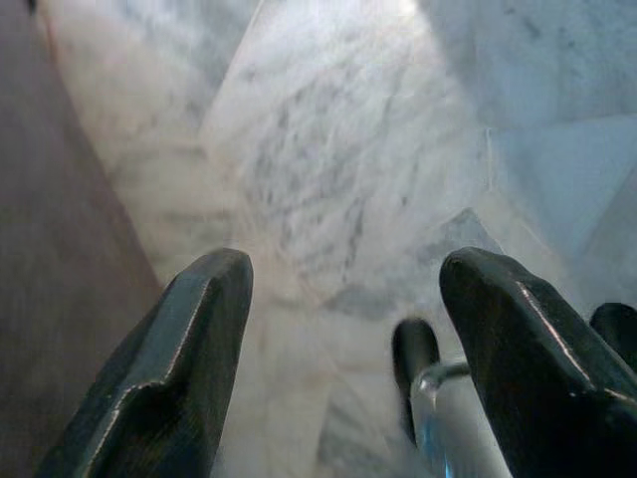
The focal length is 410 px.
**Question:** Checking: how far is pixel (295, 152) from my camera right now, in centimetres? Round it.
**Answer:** 68 cm

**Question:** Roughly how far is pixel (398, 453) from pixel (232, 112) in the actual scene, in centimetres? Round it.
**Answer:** 62 cm

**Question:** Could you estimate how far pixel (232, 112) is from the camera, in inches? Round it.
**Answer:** 28 in

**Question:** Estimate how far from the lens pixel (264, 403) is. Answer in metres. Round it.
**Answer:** 0.66 m

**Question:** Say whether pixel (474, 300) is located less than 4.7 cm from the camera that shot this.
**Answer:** No

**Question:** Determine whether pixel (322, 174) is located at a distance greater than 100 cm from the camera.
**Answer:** No

